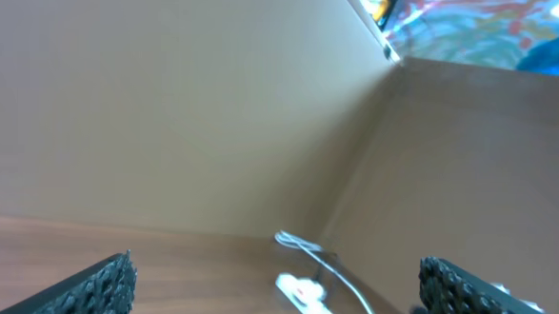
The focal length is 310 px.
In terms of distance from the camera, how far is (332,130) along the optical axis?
3.308ft

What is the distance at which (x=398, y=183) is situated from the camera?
1.009 m

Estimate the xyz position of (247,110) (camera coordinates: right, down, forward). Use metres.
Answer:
(-0.079, -0.114, 0.768)

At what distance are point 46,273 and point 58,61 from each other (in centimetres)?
33.0

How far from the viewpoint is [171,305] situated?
50.5cm

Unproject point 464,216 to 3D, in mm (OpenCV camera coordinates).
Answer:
(525, 169, 860)

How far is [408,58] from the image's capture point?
112.1 cm

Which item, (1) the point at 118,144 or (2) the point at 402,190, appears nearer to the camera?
(1) the point at 118,144

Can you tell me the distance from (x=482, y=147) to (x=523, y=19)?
6.008 feet

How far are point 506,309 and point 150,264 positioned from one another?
62.2cm

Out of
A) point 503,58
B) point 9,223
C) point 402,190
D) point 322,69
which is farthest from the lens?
point 503,58

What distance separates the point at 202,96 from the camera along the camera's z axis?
0.679 metres

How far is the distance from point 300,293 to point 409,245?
0.446 meters

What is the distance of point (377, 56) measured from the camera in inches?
39.82

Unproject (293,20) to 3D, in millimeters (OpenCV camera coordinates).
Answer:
(35, -330, 751)

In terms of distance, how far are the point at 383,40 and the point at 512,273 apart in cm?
76.4

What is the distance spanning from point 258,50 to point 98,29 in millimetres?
328

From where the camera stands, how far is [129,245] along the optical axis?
2.016ft

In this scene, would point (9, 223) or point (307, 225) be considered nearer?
point (9, 223)

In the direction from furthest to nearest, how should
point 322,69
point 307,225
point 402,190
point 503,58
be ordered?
1. point 503,58
2. point 307,225
3. point 402,190
4. point 322,69

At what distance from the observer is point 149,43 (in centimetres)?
57.3

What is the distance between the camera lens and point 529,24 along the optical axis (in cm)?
203.1

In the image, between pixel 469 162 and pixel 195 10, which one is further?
pixel 469 162
